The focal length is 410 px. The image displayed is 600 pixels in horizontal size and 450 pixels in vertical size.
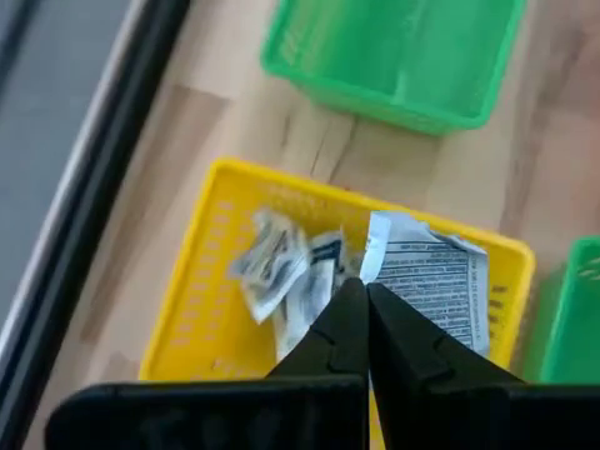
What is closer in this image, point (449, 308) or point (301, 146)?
point (449, 308)

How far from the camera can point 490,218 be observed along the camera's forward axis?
226mm

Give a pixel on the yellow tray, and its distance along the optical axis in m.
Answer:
[211,270], 0.215 m

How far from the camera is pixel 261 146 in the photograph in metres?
0.26

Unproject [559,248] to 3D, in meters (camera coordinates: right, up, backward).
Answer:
(0.146, -0.013, -0.216)

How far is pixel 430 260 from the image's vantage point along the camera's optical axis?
122 mm

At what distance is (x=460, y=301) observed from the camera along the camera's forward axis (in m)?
0.12

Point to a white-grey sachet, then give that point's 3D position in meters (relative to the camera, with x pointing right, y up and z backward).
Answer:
[431, 281], at (0.041, -0.018, -0.122)

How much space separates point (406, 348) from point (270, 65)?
0.17m

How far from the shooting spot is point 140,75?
263mm

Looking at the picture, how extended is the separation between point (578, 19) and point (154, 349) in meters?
0.30

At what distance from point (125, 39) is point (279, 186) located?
0.16m

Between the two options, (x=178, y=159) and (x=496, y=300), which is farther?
(x=178, y=159)

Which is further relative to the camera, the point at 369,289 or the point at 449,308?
the point at 449,308

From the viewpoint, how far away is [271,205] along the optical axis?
231 millimetres

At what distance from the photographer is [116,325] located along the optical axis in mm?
258

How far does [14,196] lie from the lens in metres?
1.24

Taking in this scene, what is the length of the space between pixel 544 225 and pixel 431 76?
110 mm

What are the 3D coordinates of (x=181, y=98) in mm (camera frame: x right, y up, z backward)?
(-76, 83, -271)
